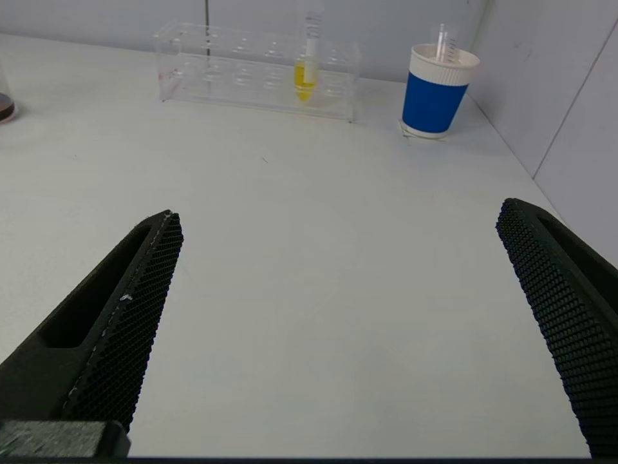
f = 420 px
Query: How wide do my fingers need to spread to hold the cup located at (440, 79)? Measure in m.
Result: approx. 0.063 metres
